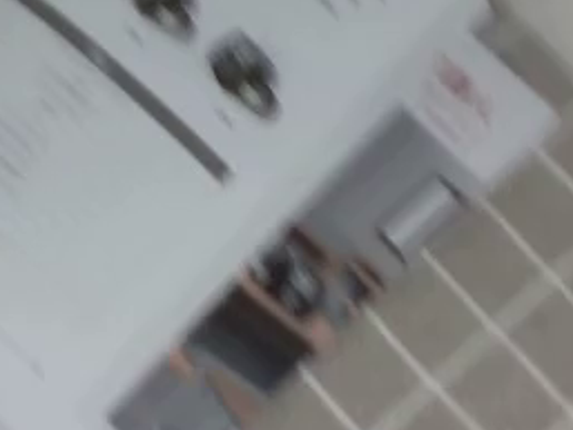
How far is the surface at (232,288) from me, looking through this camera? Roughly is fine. Approximately 19 inches
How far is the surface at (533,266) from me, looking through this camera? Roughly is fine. Approximately 22 inches
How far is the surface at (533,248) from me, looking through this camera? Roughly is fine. Approximately 22 inches
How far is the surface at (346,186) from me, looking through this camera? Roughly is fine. Approximately 21 inches
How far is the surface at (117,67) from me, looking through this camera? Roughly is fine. Approximately 18 inches
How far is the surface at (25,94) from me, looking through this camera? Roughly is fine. Approximately 18 inches
